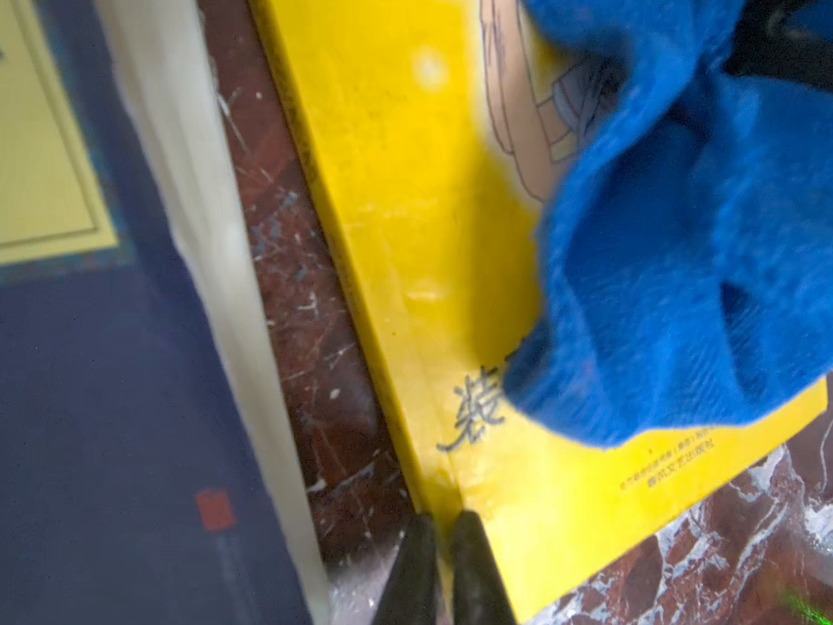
Q: Check the wrist cam and decide if the hand goes up or down to aim at the yellow book at (444, 117).
A: up
Q: How far does the hand have to reach forward to get level with the yellow book at (444, 117)?
A: 3.1 centimeters
